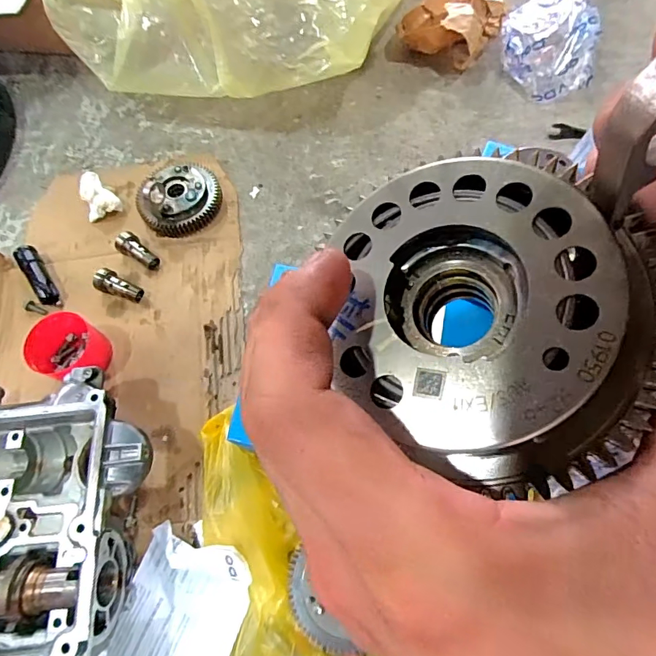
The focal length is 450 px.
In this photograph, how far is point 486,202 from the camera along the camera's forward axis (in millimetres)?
110

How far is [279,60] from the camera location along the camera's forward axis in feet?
1.590

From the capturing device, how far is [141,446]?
0.366 m

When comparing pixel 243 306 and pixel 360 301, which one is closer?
pixel 360 301

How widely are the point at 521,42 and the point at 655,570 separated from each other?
2.218ft

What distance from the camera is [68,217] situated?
0.560 metres

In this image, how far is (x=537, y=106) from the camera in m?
0.599

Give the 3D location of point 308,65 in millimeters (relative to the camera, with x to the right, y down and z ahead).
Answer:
(-21, -289, 497)

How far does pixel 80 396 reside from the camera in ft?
1.260

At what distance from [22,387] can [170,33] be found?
429mm

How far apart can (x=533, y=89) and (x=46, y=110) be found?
682 mm

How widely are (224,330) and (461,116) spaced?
0.425 meters

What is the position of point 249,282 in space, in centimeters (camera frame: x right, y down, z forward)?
(-9.0, -5.2, 51.5)

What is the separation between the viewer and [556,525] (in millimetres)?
86

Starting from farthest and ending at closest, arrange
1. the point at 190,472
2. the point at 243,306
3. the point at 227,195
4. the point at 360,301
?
1. the point at 227,195
2. the point at 243,306
3. the point at 190,472
4. the point at 360,301

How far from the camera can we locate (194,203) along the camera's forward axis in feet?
1.718

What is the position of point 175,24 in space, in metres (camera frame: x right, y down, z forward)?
(-0.179, -0.357, 0.529)

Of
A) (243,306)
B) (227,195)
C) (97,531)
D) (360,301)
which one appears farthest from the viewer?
(227,195)

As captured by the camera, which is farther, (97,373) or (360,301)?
(97,373)

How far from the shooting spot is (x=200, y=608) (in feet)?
1.212

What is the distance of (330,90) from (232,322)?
14.30 inches

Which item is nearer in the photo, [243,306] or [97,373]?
[97,373]

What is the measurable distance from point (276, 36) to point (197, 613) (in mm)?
550
